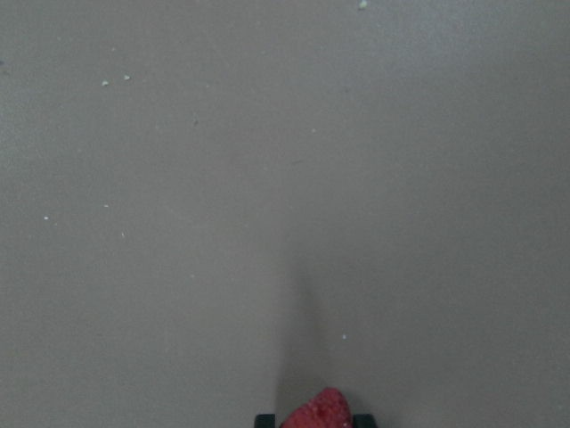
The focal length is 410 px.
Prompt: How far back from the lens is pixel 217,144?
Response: 0.180 metres

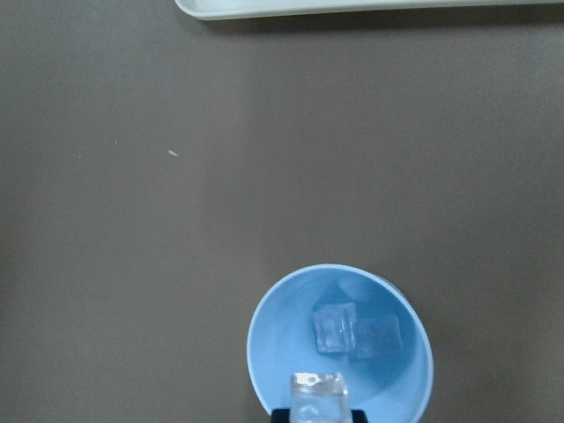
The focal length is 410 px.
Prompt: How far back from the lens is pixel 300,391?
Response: 0.143 metres

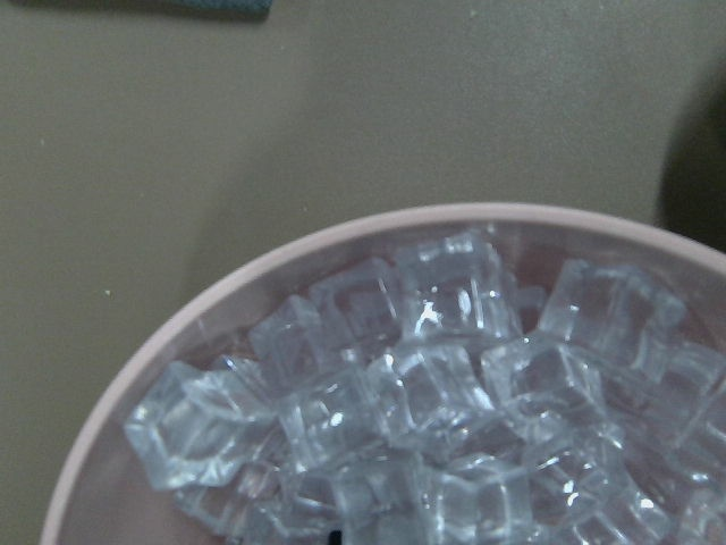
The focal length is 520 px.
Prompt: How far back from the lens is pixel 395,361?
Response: 0.143 metres

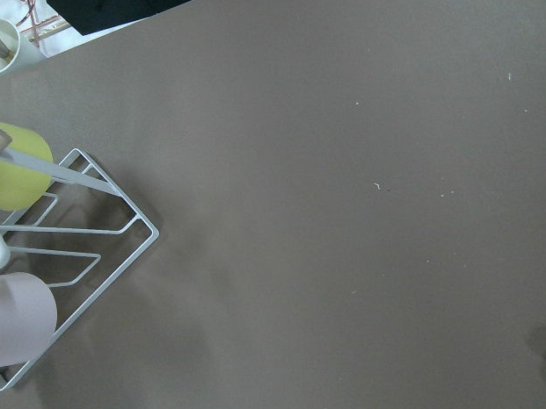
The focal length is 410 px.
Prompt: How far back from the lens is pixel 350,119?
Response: 0.414 metres

